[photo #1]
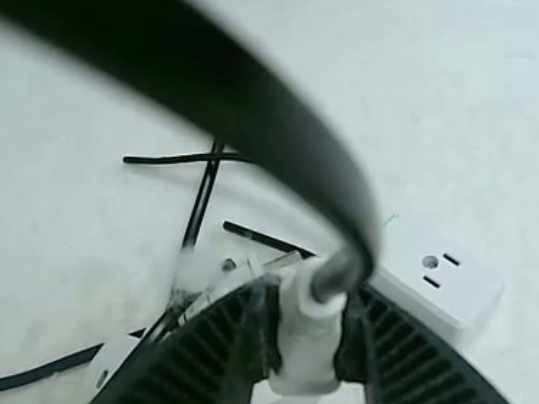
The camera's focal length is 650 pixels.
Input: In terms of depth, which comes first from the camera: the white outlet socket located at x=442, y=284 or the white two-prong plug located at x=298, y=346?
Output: white two-prong plug
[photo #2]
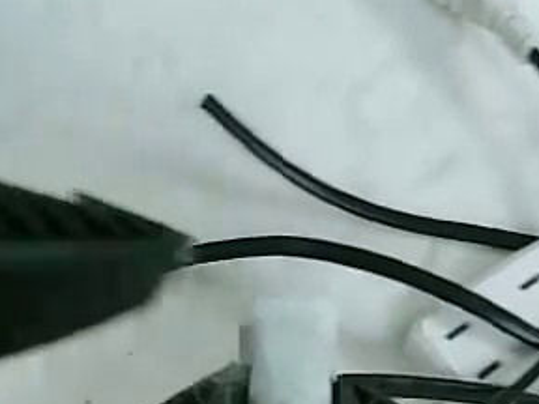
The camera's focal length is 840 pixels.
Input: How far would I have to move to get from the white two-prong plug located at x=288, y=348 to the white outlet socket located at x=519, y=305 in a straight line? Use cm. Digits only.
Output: 8.4
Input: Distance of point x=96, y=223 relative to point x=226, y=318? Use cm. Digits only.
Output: 13.8
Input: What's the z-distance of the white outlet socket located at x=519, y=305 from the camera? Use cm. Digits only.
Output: 19.5
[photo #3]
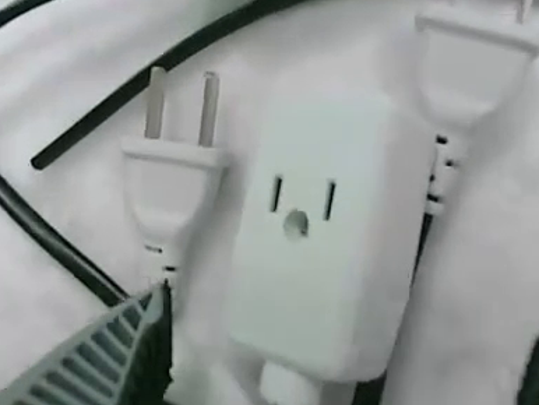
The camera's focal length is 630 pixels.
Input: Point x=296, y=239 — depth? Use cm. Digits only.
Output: 11.3
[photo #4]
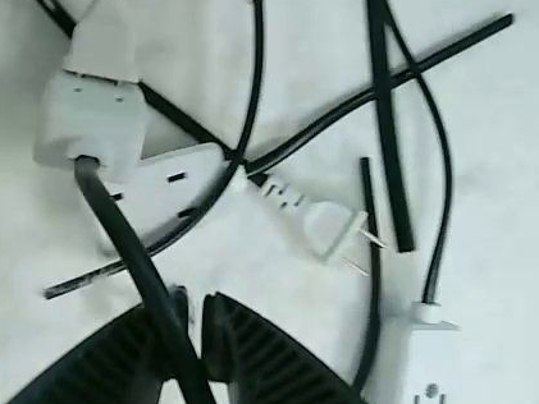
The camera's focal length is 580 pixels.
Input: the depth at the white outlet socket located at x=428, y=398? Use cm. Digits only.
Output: 21.7
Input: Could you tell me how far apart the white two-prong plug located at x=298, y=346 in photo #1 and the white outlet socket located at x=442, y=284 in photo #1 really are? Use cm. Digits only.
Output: 10.9
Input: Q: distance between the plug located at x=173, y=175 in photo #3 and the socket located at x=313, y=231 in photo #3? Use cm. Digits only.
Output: 3.6
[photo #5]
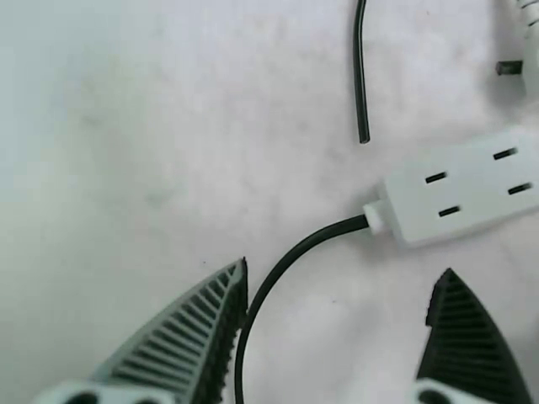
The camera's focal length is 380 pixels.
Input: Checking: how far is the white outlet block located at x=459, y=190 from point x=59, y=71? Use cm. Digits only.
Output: 18.0
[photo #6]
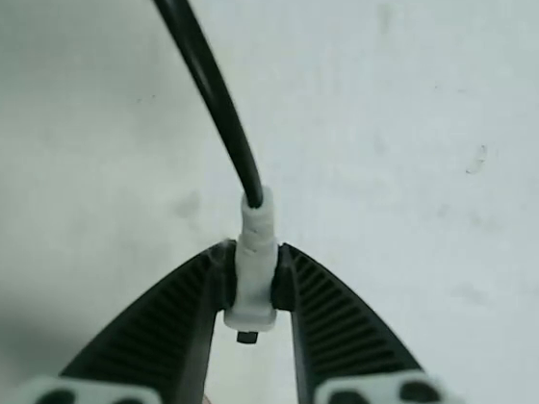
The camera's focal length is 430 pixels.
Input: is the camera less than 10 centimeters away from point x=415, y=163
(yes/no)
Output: no
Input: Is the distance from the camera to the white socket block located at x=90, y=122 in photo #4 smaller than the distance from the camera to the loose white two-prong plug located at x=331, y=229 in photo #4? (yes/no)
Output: yes
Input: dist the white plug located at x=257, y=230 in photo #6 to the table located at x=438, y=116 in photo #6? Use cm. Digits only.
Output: 11.2
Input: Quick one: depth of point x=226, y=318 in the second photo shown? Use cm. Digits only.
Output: 22.6
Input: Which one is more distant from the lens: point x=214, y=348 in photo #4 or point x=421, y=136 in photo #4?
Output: point x=421, y=136 in photo #4
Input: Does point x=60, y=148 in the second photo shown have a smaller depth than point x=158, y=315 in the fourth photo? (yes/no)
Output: no
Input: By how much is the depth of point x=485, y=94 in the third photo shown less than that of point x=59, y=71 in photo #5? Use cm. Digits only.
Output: 5.2
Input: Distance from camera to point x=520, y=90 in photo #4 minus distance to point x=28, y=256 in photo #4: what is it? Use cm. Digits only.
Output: 6.9
